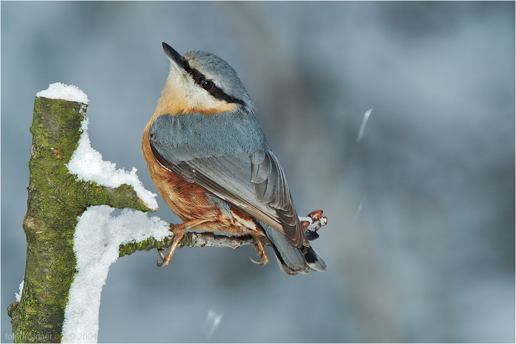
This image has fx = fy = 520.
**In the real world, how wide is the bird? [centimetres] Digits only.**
6.0

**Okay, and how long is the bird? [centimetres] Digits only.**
13.3

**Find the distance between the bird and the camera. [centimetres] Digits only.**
25.7

